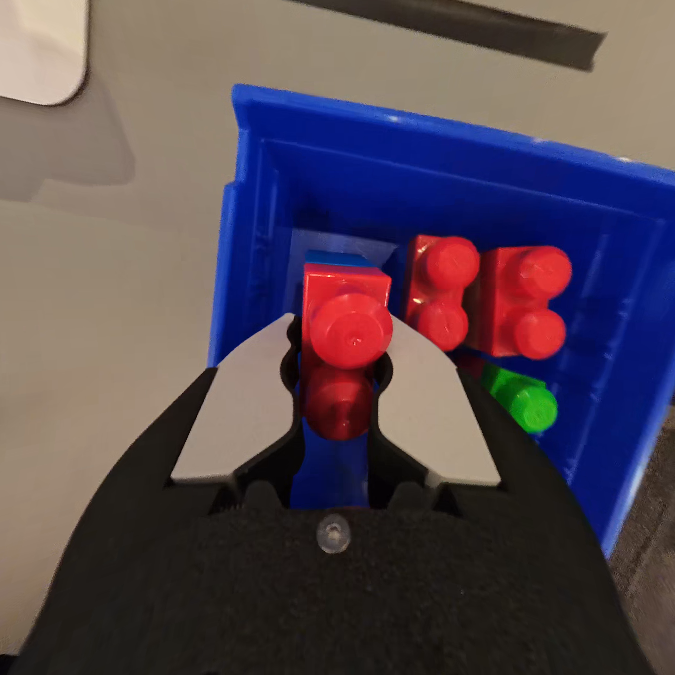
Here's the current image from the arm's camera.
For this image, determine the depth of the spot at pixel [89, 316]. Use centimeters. The depth is 21.8 cm.
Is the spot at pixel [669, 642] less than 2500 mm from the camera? Yes.
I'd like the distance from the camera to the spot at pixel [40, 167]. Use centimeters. Approximately 19.9 cm.
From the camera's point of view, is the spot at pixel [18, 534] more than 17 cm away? Yes.
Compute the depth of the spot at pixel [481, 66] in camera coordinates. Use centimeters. That's 19.6 cm.
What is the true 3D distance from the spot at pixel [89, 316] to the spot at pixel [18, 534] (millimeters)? It's about 212 mm.
